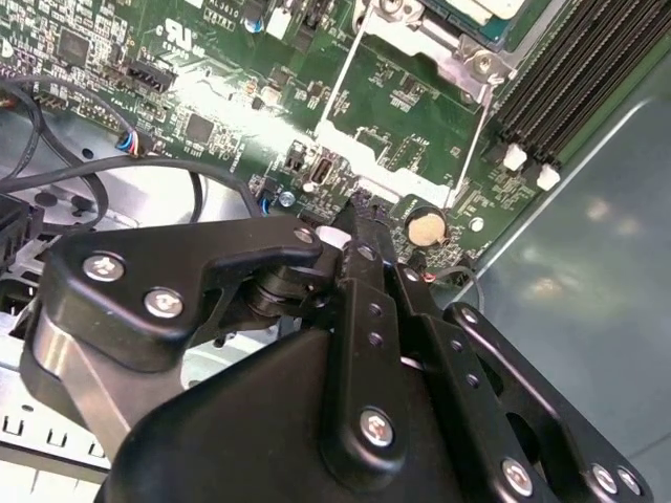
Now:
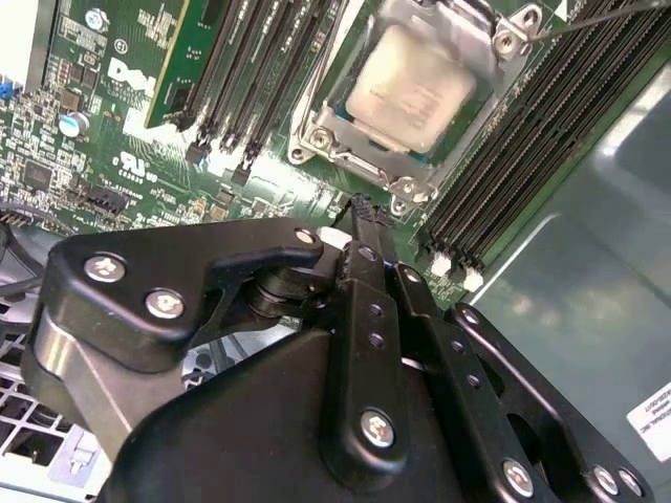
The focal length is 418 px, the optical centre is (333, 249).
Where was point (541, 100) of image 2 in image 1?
out of view
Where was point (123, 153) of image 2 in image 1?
[168, 20]
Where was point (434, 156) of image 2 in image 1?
[516, 28]
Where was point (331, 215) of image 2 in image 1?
[393, 102]
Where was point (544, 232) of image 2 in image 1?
[633, 121]
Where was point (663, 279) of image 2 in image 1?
out of view
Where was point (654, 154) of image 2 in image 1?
out of view
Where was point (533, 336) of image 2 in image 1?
[623, 228]
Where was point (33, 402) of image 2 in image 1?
hidden
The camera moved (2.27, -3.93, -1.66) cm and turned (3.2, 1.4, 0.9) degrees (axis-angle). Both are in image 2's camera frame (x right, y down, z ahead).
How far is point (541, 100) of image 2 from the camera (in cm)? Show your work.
Same point in image 1: out of view, so can't triangulate
Estimated depth ≈ 17.9 cm
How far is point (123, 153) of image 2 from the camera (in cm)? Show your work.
Same point in image 1: (168, 20)
Lens distortion: small
Corrected for the turn = (168, 20) rotated by (-3.2, -1.4, -0.9) degrees = (158, 50)
Parallax in y = 50 - 153 = -103 px
Pixels from centre = 50 - 249 = -199 px
Depth = (focal length * move down - pixels from centre * move ahead) / parallax = (418 * (-3.93) - (-199) * (-1.66)) / (-103) = (-1642.74 - 330.34) / (-103) = -1973.08 / (-103) = 19.2 cm
